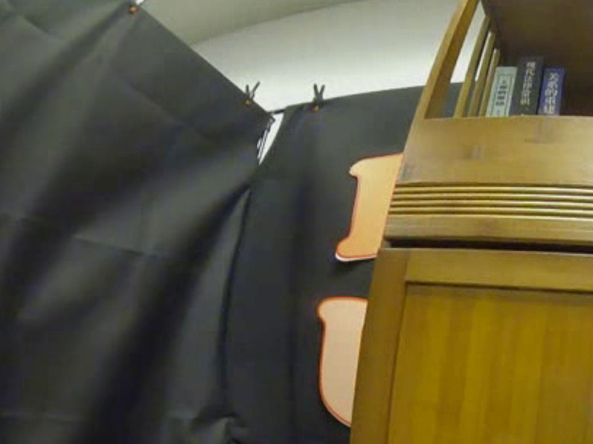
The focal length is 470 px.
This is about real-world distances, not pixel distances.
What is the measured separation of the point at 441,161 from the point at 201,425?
2.888ft

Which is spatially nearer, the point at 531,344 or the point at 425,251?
the point at 531,344

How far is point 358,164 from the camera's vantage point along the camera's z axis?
1.163 m

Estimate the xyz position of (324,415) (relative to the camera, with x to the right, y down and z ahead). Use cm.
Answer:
(3.8, 47.5, 96.0)

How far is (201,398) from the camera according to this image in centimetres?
101.9

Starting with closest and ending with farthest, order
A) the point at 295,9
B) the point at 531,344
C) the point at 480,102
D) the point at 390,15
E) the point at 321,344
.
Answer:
the point at 531,344
the point at 480,102
the point at 321,344
the point at 390,15
the point at 295,9

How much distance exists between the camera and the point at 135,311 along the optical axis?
983 mm

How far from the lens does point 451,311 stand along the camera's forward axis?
1.165 ft

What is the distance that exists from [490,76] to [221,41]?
269.9 centimetres

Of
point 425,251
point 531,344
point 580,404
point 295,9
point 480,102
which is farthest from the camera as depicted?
point 295,9

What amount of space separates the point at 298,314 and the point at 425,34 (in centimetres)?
166.9

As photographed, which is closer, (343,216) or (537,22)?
(537,22)

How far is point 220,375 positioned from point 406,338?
817 millimetres

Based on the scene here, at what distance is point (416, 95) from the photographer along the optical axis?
46.64 inches

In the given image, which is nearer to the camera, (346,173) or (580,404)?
(580,404)

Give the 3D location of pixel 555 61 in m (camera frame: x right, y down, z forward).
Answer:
(0.433, -0.372, 0.745)

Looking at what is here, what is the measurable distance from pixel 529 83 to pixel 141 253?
852 millimetres

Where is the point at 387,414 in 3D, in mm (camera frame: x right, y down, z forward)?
(66, 176, 345)

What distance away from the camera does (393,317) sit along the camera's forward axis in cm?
37.9

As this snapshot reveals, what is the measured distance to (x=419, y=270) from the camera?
38.4 centimetres

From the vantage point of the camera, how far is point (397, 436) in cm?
33.5

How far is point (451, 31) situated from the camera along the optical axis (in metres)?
0.574
